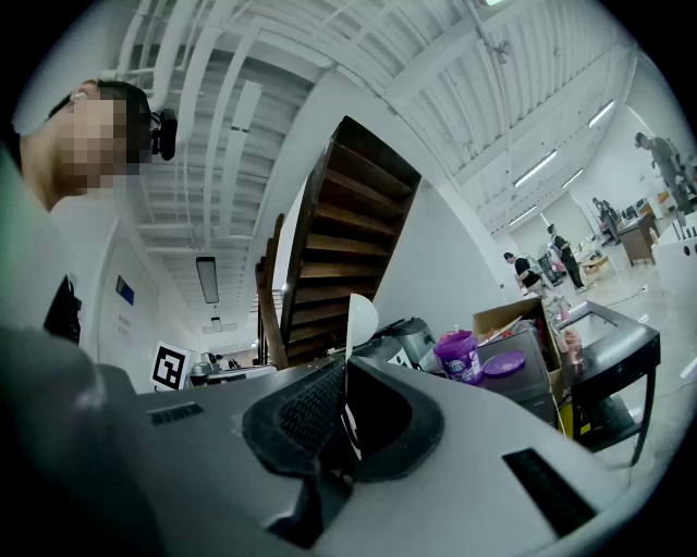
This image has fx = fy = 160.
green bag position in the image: no green bag in this image
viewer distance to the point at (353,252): 169 centimetres
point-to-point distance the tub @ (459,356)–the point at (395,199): 184 centimetres
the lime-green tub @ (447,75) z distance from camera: not in this picture
